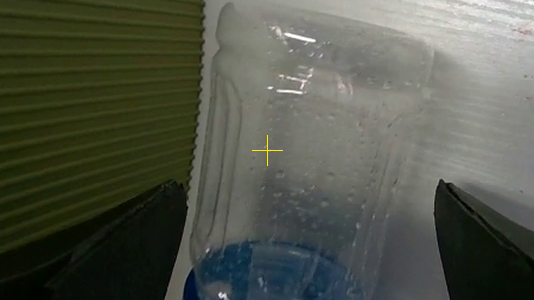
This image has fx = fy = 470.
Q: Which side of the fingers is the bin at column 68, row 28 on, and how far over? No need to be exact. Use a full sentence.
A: In the left-right direction, the bin at column 68, row 28 is displaced from the claw by 7 cm to the left.
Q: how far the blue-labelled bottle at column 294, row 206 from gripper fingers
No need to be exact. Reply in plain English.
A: Distance from the fingertips to the blue-labelled bottle at column 294, row 206: 4 cm.
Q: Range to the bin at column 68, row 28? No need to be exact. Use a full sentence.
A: The distance from the camera to the bin at column 68, row 28 is 13 cm.
